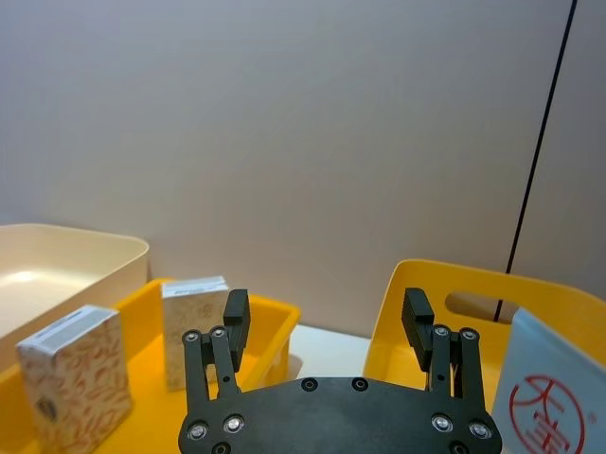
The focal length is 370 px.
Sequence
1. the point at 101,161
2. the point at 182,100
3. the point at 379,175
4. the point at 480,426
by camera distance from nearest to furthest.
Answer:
1. the point at 480,426
2. the point at 379,175
3. the point at 182,100
4. the point at 101,161

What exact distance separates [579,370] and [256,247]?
1.240 ft

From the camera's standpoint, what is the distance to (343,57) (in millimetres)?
400

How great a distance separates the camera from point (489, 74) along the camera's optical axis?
371 mm

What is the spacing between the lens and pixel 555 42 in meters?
0.35

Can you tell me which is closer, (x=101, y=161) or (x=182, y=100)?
(x=182, y=100)

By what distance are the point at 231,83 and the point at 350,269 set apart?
0.27 meters

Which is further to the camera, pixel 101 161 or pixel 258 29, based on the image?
pixel 101 161

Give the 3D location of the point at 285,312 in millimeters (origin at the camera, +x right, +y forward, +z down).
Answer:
(-20, 391, 90)

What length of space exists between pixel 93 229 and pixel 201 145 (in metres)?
0.23

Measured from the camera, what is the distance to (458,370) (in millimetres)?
137

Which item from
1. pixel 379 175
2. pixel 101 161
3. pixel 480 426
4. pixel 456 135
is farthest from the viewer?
pixel 101 161

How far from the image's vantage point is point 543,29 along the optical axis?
351 millimetres

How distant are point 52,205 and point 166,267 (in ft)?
0.67

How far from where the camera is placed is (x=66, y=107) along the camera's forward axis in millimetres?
502

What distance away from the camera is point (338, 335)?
1.587 ft

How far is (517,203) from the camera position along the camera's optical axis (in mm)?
396

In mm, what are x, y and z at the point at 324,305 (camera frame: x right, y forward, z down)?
(26, 485, 102)

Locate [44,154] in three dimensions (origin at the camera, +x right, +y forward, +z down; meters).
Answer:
(-0.377, 0.535, -0.105)

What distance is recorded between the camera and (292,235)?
471 millimetres

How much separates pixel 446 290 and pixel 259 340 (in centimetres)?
21.9

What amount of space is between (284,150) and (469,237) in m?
0.23

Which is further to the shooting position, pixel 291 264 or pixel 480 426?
pixel 291 264
